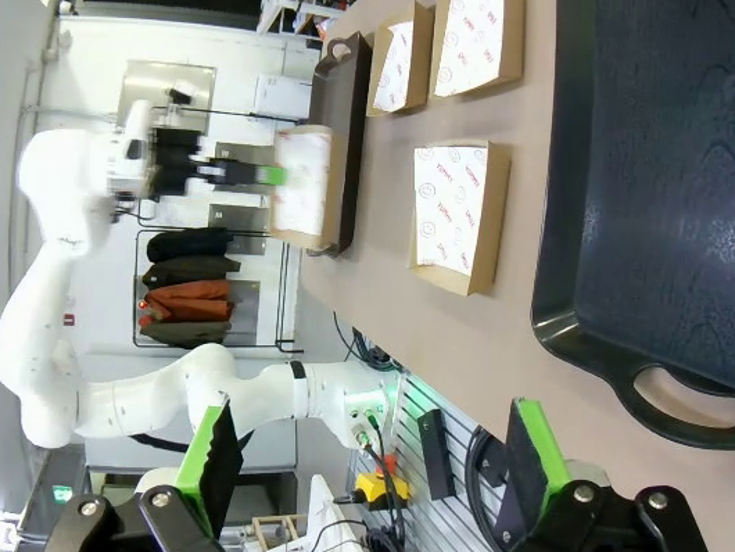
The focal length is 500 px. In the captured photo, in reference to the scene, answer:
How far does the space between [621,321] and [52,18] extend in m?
4.78

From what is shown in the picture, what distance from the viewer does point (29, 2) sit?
9.138ft

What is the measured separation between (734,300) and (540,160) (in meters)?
0.22

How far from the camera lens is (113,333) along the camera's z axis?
4008mm

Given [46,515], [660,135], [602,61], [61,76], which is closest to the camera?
[660,135]

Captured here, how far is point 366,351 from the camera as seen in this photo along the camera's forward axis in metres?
1.01

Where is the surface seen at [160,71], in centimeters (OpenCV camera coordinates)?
(-179.5, -177.4, 386.2)

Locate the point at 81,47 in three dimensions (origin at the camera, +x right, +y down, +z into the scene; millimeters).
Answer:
(-2499, -1994, 3581)

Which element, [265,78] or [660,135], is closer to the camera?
[660,135]

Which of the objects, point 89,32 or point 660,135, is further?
point 89,32

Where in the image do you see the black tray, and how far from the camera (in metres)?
(664, 165), 0.282 metres

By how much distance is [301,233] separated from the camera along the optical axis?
637mm

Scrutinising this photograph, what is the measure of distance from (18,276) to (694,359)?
4406 millimetres

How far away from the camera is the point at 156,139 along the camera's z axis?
0.56 metres

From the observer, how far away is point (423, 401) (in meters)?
0.86

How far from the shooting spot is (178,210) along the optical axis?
4.08 meters

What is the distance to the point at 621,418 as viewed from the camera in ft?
1.03

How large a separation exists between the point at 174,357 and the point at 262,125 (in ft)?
7.21
